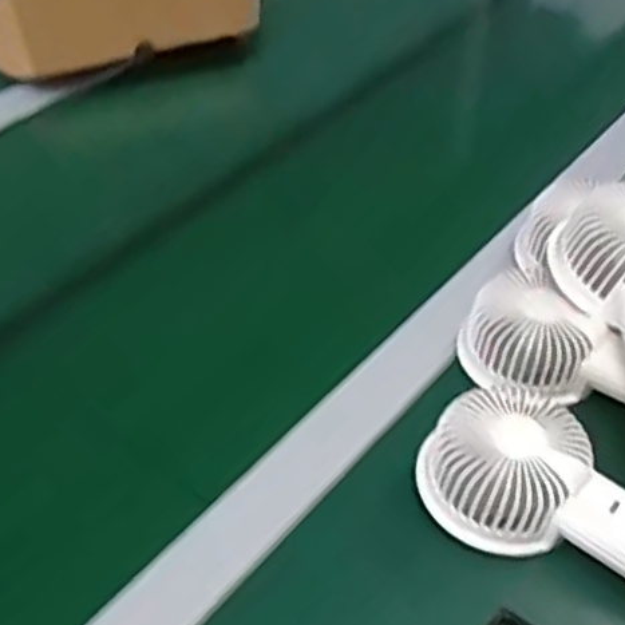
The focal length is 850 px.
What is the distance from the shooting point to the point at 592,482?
1.359 feet

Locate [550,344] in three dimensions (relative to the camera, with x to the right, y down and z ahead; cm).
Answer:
(13.7, 1.9, 48.7)

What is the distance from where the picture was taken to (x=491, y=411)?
1.431ft

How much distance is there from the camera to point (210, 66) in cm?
82.2

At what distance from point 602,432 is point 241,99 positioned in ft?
1.660

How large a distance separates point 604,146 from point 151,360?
0.438m

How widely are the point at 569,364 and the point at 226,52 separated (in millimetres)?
487

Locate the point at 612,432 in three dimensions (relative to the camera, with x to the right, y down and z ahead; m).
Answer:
(0.176, 0.071, 0.488)

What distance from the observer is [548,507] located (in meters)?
0.407

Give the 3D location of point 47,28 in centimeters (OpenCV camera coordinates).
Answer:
(-22.4, -23.8, 76.4)

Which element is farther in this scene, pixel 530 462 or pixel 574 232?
pixel 574 232

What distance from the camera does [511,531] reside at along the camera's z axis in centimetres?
41.3

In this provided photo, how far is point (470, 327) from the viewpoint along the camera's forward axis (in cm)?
51.0

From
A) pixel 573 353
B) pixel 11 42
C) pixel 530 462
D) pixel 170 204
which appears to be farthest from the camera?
pixel 170 204

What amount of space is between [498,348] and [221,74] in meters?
0.458

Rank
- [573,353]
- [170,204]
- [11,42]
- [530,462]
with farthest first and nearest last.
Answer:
[170,204] > [11,42] > [573,353] > [530,462]

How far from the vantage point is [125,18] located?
0.778 metres

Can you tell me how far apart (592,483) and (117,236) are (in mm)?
548

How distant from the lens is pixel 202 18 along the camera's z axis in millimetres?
795

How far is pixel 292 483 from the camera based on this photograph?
57.6 cm

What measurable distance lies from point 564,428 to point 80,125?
0.538 meters

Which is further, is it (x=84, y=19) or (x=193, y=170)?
(x=193, y=170)

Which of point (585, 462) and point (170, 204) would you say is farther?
point (170, 204)
